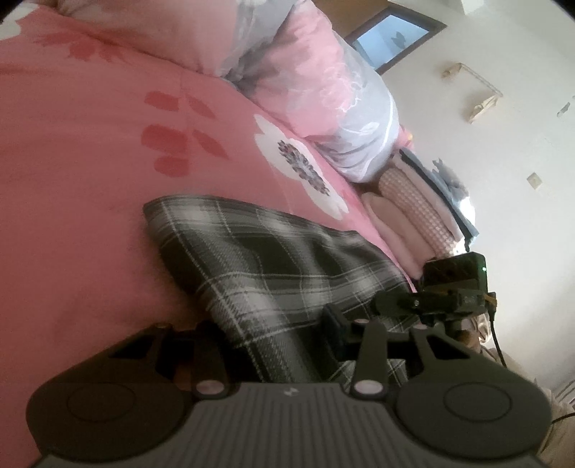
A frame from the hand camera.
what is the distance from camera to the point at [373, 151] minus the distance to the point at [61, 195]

55.4 cm

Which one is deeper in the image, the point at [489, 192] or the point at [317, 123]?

the point at [489, 192]

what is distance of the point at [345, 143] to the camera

60.8 cm

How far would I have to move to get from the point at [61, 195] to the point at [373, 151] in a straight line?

68.1 cm

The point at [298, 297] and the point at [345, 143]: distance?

55.5 cm

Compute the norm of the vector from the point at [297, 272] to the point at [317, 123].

47.8 cm

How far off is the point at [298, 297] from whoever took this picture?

14.6 cm

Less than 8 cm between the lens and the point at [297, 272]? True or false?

false

